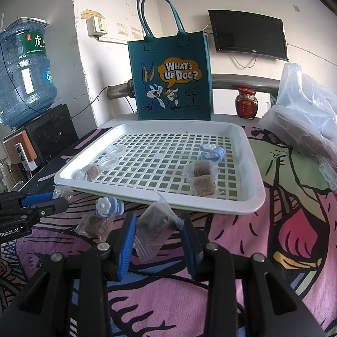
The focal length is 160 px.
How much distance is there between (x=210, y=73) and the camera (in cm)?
40.0

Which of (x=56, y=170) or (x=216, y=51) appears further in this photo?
(x=216, y=51)

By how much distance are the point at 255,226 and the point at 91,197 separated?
237 mm

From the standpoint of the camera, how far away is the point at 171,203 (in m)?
0.16

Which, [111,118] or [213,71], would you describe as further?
[213,71]

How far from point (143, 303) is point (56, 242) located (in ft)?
0.46

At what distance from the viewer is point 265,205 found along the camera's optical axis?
0.586 feet

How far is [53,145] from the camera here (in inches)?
17.34

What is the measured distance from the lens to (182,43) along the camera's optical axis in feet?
1.23

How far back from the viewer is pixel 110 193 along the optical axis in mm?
175

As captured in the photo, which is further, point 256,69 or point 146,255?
point 256,69

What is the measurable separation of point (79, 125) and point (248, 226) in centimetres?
66.3

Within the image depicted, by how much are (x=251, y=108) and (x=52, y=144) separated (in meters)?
0.68

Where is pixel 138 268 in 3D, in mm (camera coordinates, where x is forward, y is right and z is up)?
(133, -29, -98)

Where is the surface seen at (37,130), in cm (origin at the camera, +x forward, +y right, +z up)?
(36.6, -40.9, 12.5)

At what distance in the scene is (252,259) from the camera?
2.48 inches

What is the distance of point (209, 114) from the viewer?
1.531 ft
